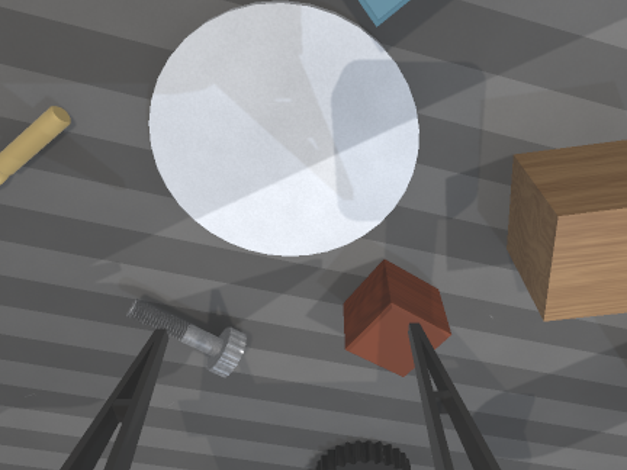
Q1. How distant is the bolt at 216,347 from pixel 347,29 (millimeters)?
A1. Roughly 129 mm.

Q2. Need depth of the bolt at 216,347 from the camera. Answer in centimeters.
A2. Roughly 20.1 cm from the viewpoint.

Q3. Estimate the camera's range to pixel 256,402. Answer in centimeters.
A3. Depth: 24.0 cm.

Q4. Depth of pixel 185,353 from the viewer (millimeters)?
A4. 221 mm or so.

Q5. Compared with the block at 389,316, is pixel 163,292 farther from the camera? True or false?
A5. true

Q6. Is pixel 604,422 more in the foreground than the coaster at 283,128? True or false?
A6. false

